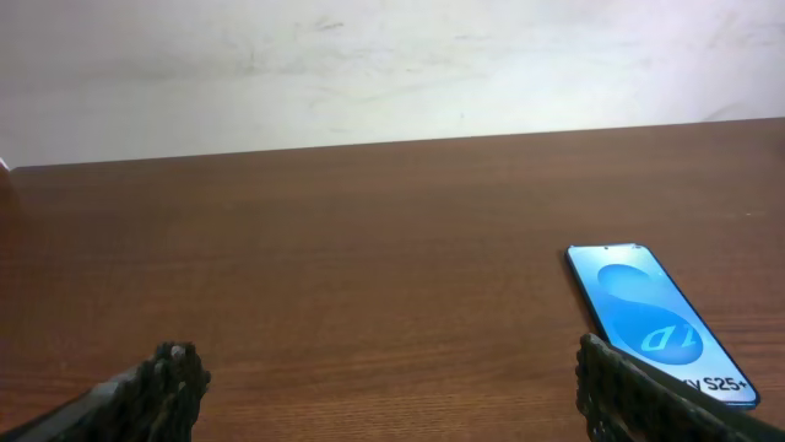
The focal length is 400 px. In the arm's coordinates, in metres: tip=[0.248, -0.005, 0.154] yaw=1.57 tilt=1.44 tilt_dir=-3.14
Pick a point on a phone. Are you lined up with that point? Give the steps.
Phone: pixel (650, 323)
Spot straight below the gripper: below the picture
Gap right in the picture ≈ 0.188 m
Gap up in the picture ≈ 0.145 m
Picture right, in the arm's axes = (cos(yaw), sin(yaw)) = (cos(1.57), sin(1.57)) = (0.001, 1.000)
Picture up, in the arm's axes = (-sin(yaw), cos(yaw)) = (-1.000, 0.001)
Move = gap right × picture right + gap up × picture up = 0.188 × (0.001, 1.000) + 0.145 × (-1.000, 0.001) = (-0.145, 0.188) m
Target = tip + move = (0.248, -0.005) + (-0.145, 0.188) = (0.103, 0.183) m
Distance to move = √((-0.145)² + 0.188²) = 0.237 m
Lined up (within 0.02 m)? 0.237 ≥ 0.02, so no
